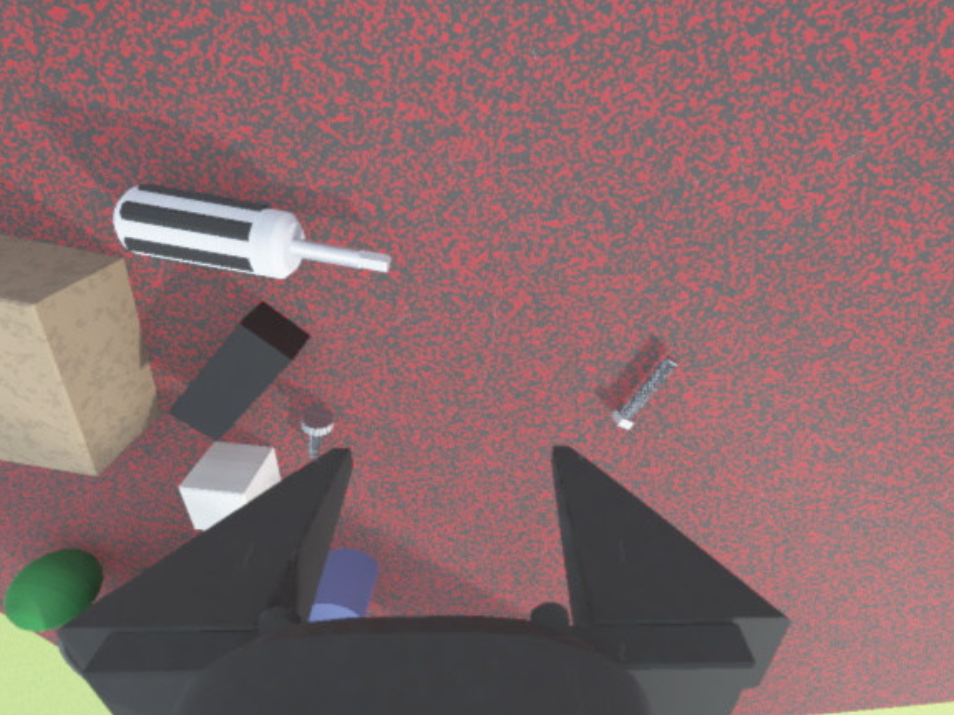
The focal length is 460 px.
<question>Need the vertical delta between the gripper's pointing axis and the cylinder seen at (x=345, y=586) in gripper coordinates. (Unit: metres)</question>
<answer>0.168 down</answer>
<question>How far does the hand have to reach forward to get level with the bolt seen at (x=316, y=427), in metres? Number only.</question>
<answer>0.079</answer>
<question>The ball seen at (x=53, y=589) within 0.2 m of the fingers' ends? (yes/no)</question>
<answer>No</answer>
